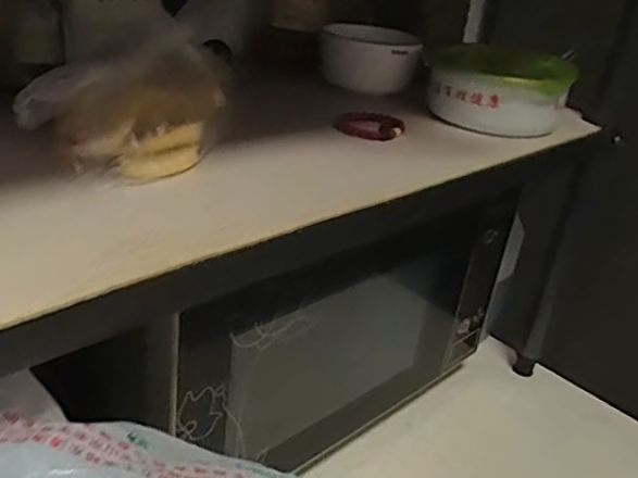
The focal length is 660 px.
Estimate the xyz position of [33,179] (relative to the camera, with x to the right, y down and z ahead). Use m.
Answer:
(-0.182, -0.038, 0.423)

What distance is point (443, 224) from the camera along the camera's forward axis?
632 millimetres

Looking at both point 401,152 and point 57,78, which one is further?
point 401,152

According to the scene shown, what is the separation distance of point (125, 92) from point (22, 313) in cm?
19.3

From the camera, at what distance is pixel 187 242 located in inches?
14.77

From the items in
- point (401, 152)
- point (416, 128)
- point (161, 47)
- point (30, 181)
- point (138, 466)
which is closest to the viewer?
point (138, 466)

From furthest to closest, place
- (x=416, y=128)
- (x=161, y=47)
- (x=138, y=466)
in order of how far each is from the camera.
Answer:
(x=416, y=128), (x=161, y=47), (x=138, y=466)

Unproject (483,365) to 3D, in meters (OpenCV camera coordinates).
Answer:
(0.208, 0.160, 0.840)

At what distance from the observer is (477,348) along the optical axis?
840 millimetres

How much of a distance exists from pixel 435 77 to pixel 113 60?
1.067ft

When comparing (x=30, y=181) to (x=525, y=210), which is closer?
(x=30, y=181)

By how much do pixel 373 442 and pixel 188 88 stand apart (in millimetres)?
433

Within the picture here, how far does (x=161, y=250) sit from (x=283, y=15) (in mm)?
458

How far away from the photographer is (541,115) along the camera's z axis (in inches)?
24.17

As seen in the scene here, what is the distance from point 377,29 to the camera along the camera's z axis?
2.455 ft

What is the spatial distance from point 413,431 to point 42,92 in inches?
20.60

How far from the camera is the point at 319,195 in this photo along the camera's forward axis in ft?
1.499

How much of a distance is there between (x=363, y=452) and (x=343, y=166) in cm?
34.3

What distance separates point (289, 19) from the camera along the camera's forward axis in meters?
0.740

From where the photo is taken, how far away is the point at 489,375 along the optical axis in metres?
0.834

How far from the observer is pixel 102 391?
0.505m

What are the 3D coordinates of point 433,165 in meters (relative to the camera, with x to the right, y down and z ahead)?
(0.093, -0.060, 0.539)

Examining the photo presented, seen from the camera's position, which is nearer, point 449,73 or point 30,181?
point 30,181
